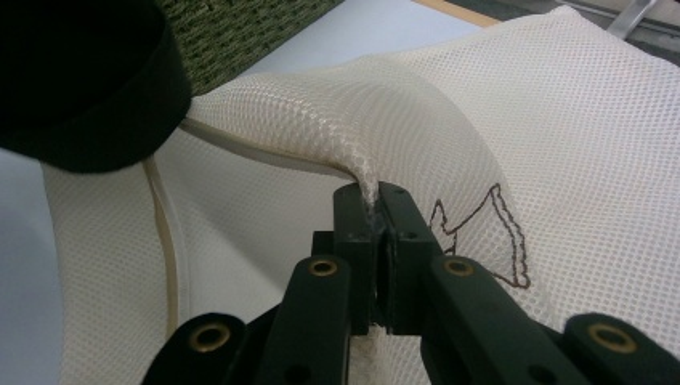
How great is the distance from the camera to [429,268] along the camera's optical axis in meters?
0.08

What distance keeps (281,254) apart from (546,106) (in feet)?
0.77

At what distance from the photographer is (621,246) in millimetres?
216

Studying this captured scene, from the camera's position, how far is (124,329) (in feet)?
0.68

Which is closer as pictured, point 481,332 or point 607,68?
point 481,332

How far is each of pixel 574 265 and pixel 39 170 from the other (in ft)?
1.42

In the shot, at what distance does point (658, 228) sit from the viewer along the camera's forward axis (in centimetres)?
21.8

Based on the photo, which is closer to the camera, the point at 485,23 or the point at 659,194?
the point at 659,194

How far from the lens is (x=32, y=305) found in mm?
246

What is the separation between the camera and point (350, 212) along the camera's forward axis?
0.314ft

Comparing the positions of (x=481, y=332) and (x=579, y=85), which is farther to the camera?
(x=579, y=85)

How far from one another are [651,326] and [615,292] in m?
0.02

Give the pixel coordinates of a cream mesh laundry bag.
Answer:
(578, 145)

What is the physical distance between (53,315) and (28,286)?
0.121 feet

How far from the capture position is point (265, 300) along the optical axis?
0.721 feet

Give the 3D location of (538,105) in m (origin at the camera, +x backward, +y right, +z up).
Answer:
(-0.277, 0.159, 0.069)

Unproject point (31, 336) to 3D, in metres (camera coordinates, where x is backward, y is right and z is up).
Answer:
(-0.235, -0.208, -0.098)

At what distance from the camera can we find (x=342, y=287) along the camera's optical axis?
68mm
